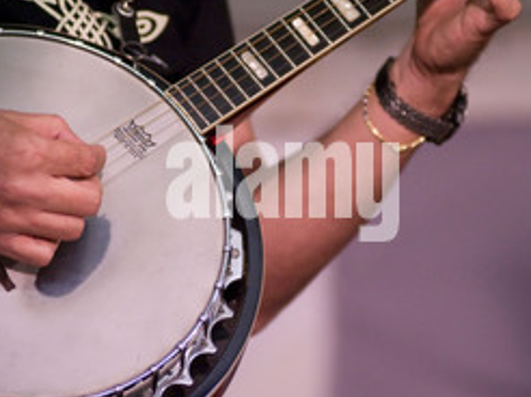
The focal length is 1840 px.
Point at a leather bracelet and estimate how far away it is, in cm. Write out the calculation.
Position in the image: (417, 117)
Edge pixels: (374, 87), (458, 128)
Size in the image = sqrt((458 - 374)^2 + (128 - 87)^2) = 93 px
True size ≈ 6.6 cm
Distance = focal length * true size / size in the image = 1840 * 6.6 / 93 = 130.6 cm
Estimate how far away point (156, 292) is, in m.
1.126
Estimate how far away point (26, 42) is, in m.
1.162
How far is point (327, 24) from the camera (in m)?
1.233
